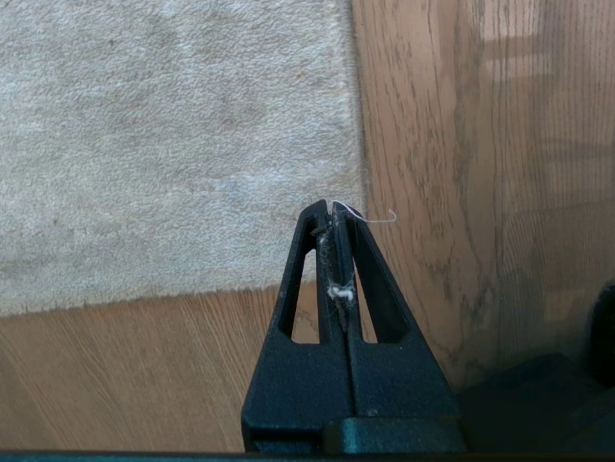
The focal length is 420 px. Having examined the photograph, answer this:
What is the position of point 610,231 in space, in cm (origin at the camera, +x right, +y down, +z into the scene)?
(33.0, 0.1, 46.2)

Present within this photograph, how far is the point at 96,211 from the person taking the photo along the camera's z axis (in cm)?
45.0

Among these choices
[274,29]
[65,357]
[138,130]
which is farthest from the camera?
[65,357]

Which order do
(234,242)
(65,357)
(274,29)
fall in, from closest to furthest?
1. (274,29)
2. (234,242)
3. (65,357)

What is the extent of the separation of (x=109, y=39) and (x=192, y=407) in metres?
0.460

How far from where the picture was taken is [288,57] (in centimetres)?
38.8

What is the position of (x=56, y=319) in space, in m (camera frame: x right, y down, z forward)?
(-0.321, 0.114, 0.519)

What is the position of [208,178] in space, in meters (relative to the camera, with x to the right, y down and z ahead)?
(-0.103, -0.054, 0.434)

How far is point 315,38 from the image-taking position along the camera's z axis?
0.382 meters

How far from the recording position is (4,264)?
480 mm

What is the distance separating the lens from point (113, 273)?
18.83 inches

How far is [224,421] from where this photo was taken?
57.6 centimetres

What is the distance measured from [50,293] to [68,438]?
0.845ft

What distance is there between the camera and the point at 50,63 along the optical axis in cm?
39.2

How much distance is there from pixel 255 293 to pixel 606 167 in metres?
0.398

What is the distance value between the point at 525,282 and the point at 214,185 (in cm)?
36.9

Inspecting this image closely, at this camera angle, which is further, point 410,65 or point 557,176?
point 557,176

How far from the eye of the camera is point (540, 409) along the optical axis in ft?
1.443

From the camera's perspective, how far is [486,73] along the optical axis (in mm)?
403

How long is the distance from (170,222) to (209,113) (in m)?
0.127

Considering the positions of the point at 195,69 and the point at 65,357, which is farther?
the point at 65,357

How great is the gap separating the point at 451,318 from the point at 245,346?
25.8 centimetres

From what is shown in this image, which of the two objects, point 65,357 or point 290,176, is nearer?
point 290,176
